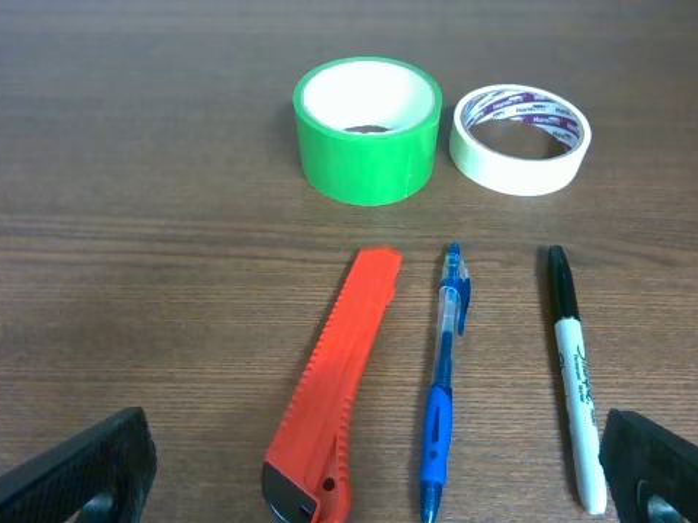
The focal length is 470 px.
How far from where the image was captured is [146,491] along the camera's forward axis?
0.10 meters

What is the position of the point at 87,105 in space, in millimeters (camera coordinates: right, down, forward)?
(-199, -120, 373)

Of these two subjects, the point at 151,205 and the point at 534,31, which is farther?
the point at 534,31

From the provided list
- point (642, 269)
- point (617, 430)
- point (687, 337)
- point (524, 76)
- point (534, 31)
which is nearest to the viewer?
point (617, 430)

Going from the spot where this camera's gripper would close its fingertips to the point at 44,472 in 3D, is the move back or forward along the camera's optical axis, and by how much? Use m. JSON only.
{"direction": "back", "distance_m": 0.025}

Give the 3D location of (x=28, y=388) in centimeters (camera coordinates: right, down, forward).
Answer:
(-14.8, 5.9, 22.7)

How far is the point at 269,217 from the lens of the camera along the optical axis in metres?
0.29

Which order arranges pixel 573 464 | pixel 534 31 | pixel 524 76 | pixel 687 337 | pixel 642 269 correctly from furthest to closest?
pixel 534 31
pixel 524 76
pixel 642 269
pixel 687 337
pixel 573 464

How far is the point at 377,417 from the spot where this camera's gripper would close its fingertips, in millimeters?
123

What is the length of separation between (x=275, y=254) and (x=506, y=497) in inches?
6.64

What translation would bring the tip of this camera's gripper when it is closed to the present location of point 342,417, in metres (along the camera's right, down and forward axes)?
(-0.009, 0.032, 0.108)

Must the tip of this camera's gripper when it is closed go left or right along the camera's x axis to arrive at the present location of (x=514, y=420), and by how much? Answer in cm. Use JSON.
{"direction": "right", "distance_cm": 6.8}

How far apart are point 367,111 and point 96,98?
0.704ft

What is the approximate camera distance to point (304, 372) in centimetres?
21.9

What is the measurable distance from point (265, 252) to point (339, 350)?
8.2cm

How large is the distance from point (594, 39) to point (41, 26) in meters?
0.52

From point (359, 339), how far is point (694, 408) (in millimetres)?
159

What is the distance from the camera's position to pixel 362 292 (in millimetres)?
245

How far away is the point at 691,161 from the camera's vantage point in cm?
31.5

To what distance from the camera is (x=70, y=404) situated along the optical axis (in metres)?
0.22

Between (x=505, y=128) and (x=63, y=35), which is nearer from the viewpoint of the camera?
(x=505, y=128)

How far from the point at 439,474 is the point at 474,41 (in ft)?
1.26

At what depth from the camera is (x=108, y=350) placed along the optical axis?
0.24m

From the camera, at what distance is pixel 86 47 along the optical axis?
43.1 centimetres

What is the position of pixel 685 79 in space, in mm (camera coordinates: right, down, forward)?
(289, -157, 382)

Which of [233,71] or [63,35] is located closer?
[233,71]

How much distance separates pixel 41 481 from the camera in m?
0.07
